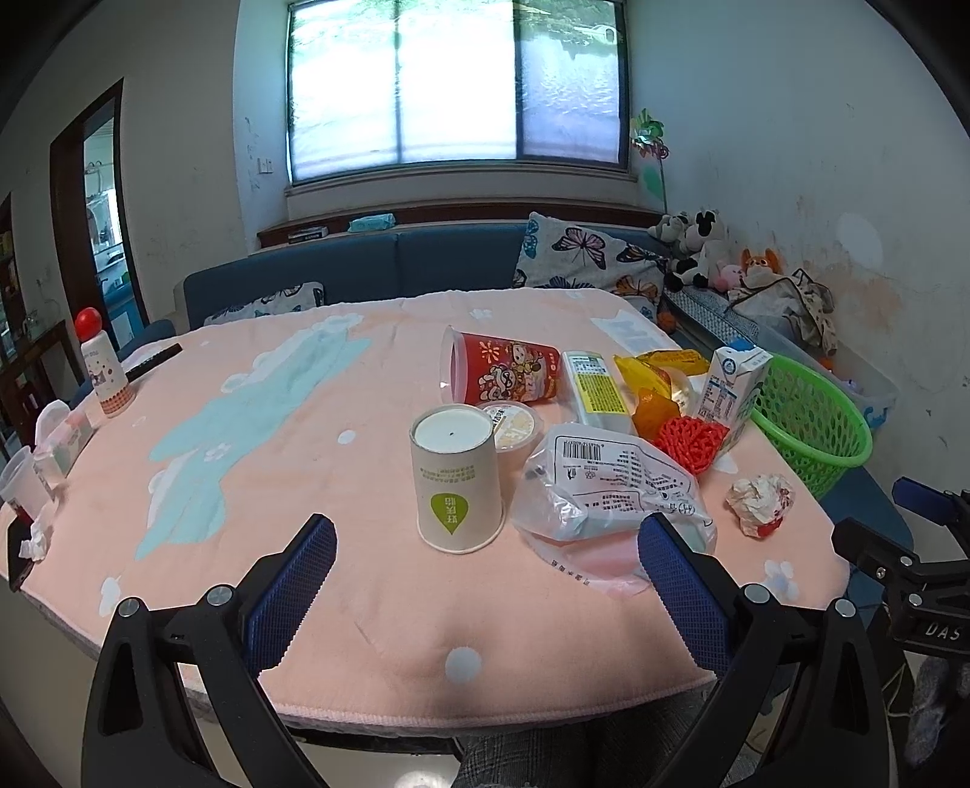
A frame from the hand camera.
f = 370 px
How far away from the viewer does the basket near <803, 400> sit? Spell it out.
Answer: Four hundred fifty-eight millimetres.
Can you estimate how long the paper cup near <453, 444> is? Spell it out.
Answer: One hundred three millimetres.
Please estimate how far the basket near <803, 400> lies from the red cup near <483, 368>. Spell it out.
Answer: Five hundred fifty-four millimetres.
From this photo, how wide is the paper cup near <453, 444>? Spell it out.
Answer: Fifty-four millimetres.
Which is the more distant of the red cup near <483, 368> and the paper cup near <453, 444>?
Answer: The red cup.
